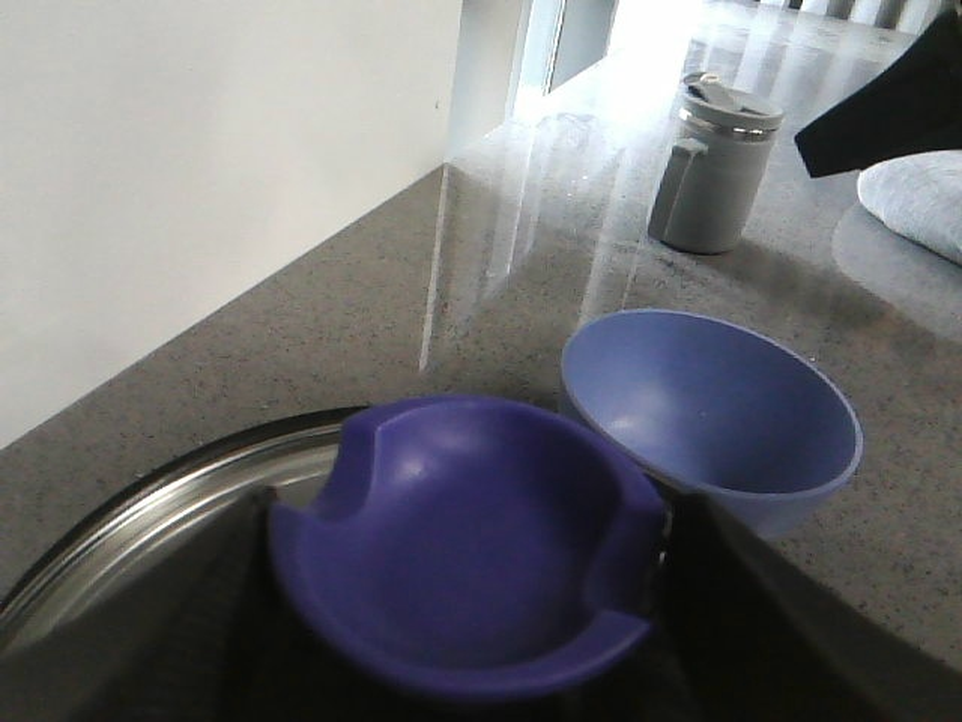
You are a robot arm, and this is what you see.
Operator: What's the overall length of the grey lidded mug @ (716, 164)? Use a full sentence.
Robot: The physical length of the grey lidded mug @ (716, 164) comes to roughly 143 millimeters.
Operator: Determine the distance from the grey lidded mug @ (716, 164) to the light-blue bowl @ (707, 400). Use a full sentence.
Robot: A straight line from the grey lidded mug @ (716, 164) to the light-blue bowl @ (707, 400) would be 252 millimeters long.
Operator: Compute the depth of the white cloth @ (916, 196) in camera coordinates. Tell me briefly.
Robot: The white cloth @ (916, 196) is at a depth of 719 millimeters.
